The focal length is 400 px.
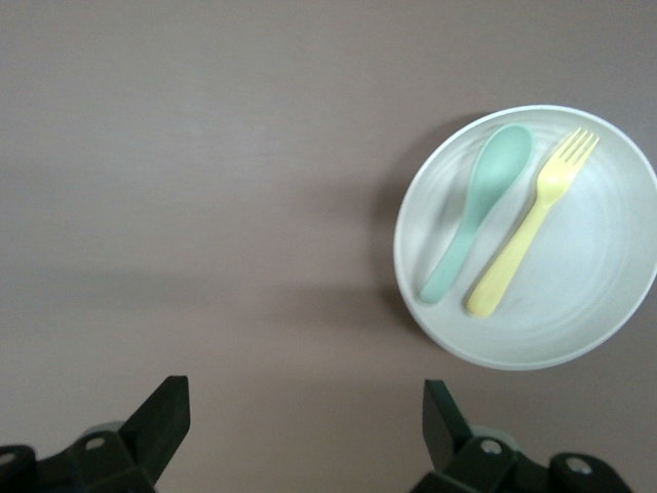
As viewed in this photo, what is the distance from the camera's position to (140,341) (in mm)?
339

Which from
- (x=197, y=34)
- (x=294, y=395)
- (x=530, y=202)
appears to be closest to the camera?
(x=197, y=34)

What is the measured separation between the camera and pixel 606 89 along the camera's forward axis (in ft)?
0.994

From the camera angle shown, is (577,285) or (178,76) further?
(577,285)

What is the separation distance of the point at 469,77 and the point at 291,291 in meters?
0.218

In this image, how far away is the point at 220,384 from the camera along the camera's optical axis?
34.6cm

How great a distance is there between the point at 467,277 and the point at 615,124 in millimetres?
165

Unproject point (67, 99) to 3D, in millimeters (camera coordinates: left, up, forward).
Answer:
(203, 117, 303)

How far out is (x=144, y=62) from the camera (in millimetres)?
298

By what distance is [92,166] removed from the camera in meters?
0.313

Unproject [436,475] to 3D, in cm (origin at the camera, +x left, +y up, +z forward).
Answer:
(-2.3, -4.9, 8.7)

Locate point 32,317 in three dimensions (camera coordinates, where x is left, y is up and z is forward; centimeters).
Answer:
(25.5, -5.7, 33.6)

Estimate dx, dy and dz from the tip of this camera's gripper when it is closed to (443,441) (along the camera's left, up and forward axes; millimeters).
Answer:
(-45, 4, -43)

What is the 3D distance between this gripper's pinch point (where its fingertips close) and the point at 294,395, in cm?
19.6

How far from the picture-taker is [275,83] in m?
0.301

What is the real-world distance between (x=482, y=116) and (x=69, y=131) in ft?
1.058

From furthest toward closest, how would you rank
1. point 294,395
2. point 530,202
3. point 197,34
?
point 294,395 → point 530,202 → point 197,34

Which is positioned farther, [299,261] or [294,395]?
[294,395]

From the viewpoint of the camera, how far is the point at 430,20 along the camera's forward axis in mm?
293

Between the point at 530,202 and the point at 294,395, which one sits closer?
the point at 530,202

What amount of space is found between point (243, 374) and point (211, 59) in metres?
0.256

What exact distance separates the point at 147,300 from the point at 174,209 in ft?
0.267

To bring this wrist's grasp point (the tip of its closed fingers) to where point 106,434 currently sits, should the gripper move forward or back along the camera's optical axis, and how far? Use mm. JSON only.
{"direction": "back", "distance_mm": 56}

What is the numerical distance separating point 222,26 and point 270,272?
0.191 meters

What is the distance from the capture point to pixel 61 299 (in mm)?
333

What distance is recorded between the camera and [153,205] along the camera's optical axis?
31.8cm

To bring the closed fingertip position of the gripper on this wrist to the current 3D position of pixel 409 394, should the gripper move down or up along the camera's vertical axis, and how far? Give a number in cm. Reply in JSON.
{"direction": "down", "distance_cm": 6.4}
